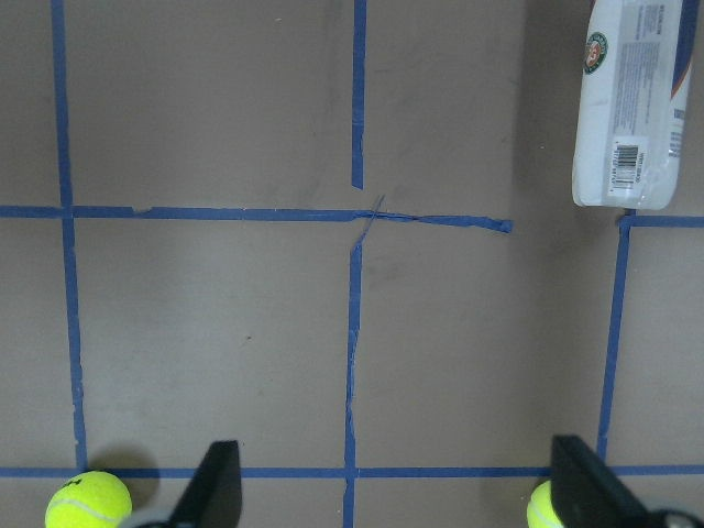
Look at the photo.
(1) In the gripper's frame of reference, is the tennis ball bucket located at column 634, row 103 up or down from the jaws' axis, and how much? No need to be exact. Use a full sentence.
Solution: The up/down offset of the tennis ball bucket located at column 634, row 103 from the tool axis, in the end effector's frame, is 6 inches up.
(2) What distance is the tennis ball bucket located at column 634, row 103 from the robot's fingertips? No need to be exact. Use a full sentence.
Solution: The gap between the jaw tips and the tennis ball bucket located at column 634, row 103 is about 13 inches.
